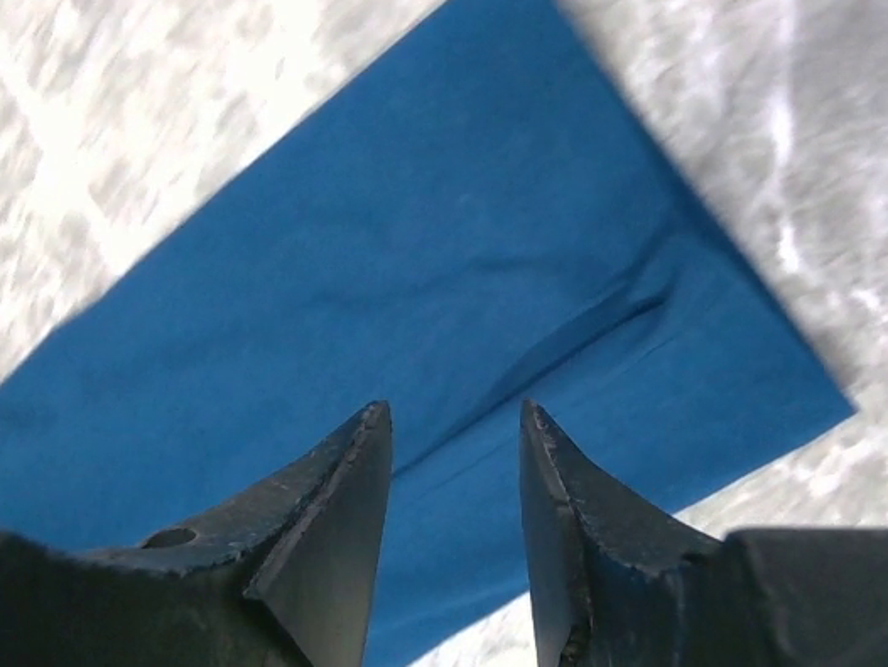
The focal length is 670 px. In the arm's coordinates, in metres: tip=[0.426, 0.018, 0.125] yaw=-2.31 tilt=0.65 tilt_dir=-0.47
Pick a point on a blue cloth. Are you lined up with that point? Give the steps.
Blue cloth: pixel (471, 240)
Going straight down, the gripper lands at: (520, 319)
Gap right in the image ≈ -0.019 m
Gap up in the image ≈ 0.030 m
Image right, in the arm's axes = (cos(yaw), sin(yaw)) = (cos(-2.31), sin(-2.31)) = (-0.674, -0.739)
Image up, in the arm's axes = (-sin(yaw), cos(yaw)) = (0.739, -0.674)
Move = gap right × image right + gap up × image up = -0.019 × (-0.674, -0.739) + 0.030 × (0.739, -0.674) = (0.035, -0.006) m
Target = tip + move = (0.426, 0.018) + (0.035, -0.006) = (0.461, 0.012) m
Distance to move = √(0.035² + (-0.006)²) = 0.036 m
Lined up (within 0.02 m)? 0.036 ≥ 0.02, so no
